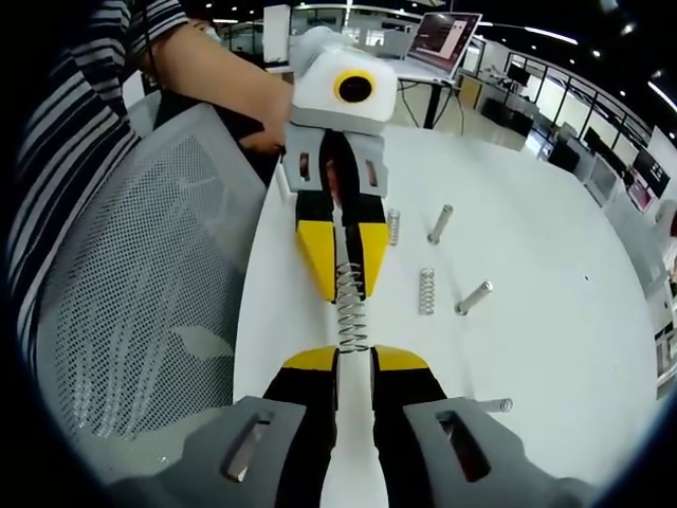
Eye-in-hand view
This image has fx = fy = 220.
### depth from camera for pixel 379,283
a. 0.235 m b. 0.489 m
a. 0.235 m

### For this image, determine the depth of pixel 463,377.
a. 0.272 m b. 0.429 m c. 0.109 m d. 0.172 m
d. 0.172 m

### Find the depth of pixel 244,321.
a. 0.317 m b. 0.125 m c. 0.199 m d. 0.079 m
c. 0.199 m

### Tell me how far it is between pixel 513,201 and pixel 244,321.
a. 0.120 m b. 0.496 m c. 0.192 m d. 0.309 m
b. 0.496 m

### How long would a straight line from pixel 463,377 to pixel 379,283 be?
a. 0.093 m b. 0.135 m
b. 0.135 m

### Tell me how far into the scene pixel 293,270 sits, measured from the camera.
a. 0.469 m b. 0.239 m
b. 0.239 m

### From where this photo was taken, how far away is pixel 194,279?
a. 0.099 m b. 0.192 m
b. 0.192 m

